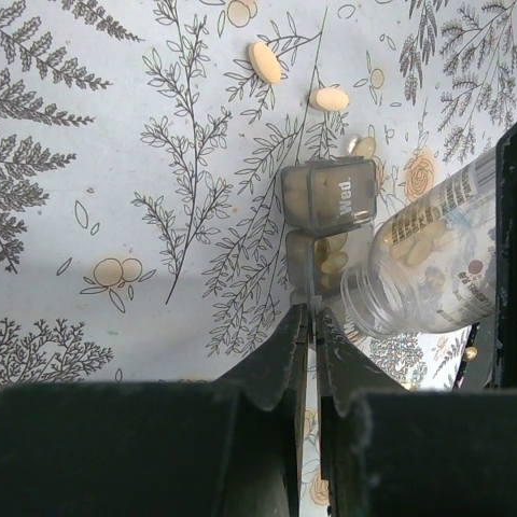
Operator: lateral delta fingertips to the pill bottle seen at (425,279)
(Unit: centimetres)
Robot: 3.9 centimetres to the right to line up with the pill bottle seen at (425,279).
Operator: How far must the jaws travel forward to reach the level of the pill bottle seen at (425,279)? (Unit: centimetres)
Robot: 0.7 centimetres from the fingertips.
